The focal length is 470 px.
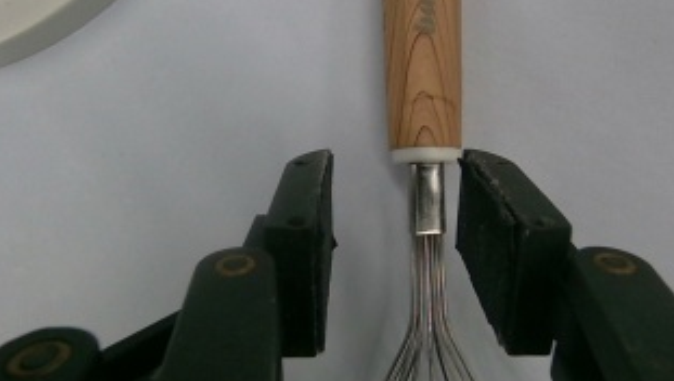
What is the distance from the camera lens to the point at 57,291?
0.528 feet

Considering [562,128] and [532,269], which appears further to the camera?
[562,128]

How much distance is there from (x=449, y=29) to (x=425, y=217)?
52 mm

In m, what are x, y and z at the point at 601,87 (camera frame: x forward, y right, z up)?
(0.139, 0.082, 0.032)

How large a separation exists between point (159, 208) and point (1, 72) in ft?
0.224

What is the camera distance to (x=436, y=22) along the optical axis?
0.408 feet

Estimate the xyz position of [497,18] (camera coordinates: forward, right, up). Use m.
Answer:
(0.141, 0.050, 0.054)

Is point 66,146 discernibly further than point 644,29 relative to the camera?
Yes

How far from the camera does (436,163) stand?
117 millimetres

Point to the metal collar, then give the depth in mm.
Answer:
(428, 200), 118 mm

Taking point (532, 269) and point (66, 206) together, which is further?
point (66, 206)

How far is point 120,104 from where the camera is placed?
155mm

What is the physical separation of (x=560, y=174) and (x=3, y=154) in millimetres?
179

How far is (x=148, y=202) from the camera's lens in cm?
15.6

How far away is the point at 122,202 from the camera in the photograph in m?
0.157

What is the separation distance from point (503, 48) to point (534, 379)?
4.14 inches

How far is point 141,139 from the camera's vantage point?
155mm

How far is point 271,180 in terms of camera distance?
5.96 inches
